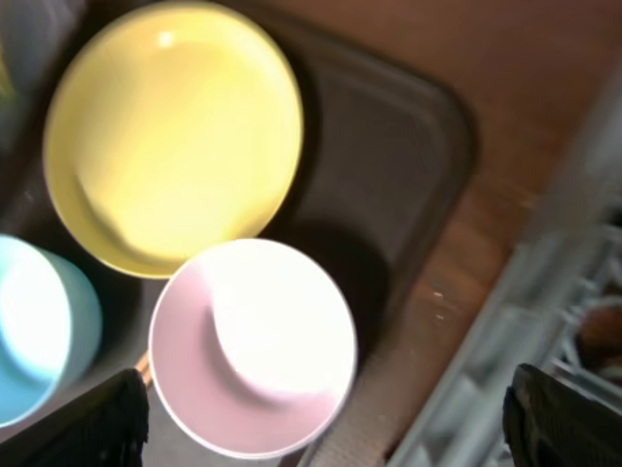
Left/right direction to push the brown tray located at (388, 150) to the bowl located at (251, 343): left.
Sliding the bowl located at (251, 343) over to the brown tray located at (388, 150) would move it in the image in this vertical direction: up.
